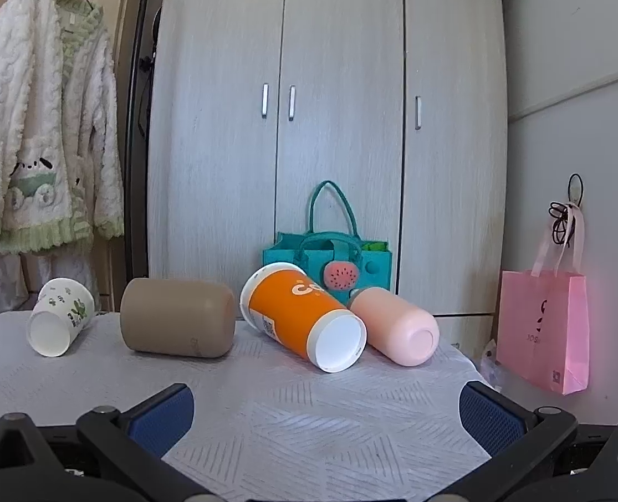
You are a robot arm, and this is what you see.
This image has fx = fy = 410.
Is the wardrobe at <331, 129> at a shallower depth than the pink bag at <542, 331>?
No
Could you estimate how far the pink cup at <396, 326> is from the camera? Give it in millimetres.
385 mm
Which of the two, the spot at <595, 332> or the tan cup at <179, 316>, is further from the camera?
The spot at <595, 332>
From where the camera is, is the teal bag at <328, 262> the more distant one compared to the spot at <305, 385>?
Yes
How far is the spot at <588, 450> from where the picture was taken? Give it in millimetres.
65 mm
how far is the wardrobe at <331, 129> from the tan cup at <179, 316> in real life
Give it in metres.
0.839 m
